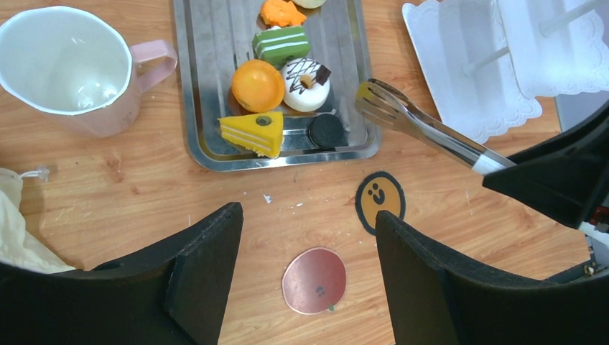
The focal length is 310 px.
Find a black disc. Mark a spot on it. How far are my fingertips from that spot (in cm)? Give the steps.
Where the fingertips would meet: pixel (308, 214), depth ≈ 14.9 cm
Black disc: pixel (327, 131), depth ≈ 40.5 cm
Ahead = object depth − fingertip depth = 40.5 − 14.9 = 25.6 cm
Right of the fingertips ≈ 2.3 cm
Down from the fingertips ≈ -7.7 cm
Straight-line distance = √(ahead² + right² + down²) = √(25.6² + 2.3² + (-7.7)²) = 26.8 cm
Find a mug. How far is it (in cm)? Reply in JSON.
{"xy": [64, 65], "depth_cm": 27.7}
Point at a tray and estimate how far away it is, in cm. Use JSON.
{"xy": [193, 130], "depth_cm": 35.0}
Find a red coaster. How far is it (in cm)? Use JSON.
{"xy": [314, 280], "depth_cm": 38.9}
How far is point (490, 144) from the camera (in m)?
0.54
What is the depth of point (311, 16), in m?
0.43
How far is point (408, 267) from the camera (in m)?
0.10
